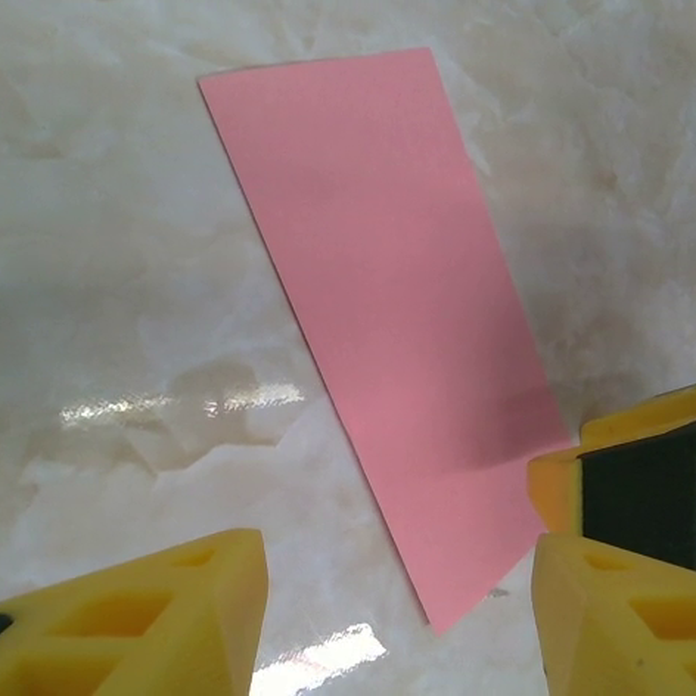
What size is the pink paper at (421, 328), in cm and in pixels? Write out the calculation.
True span ≈ 19.4 cm
Opposite edges: (312, 62), (517, 559)
Span in the image = √((517 - 312)² + (559 - 62)²) = 538 px
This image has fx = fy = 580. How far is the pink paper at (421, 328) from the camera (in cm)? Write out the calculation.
Depth = focal length · true span / span in the image = 580 · 19.4 / 538 = 20.9 cm
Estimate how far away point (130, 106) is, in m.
0.16
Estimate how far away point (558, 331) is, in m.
0.25
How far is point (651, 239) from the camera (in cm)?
29.4
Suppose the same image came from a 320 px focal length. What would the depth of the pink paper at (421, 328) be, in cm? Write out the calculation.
Depth = focal length · true span / span in the image = 320 · 19.4 / 538 = 11.5 cm
